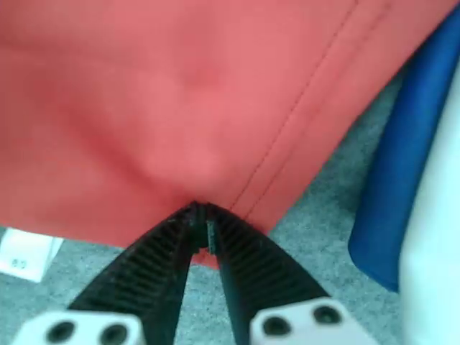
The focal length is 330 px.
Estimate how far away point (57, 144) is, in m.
0.12
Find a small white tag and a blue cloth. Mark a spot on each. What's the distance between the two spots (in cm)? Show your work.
Small white tag: at (27, 253), depth ≈ 14.5 cm
Blue cloth: at (401, 154), depth ≈ 10.1 cm
Difference across the image ≈ 14.8 cm
Depth difference = 14.5 - 10.1 = 4.4 cm
Distance = √(difference across the image² + depth difference²) = √(14.8² + 4.4²) = 15.4 cm
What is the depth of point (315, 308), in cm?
7.9
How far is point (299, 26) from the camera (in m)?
0.10
